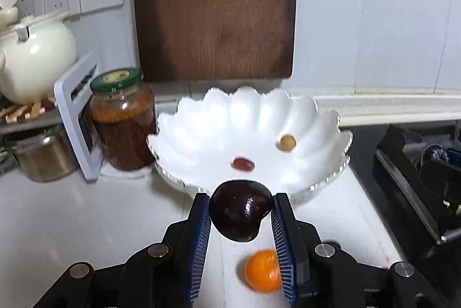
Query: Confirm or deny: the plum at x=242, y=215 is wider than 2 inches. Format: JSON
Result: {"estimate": false}
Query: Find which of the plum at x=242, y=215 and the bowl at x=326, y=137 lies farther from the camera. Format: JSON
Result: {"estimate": "bowl"}
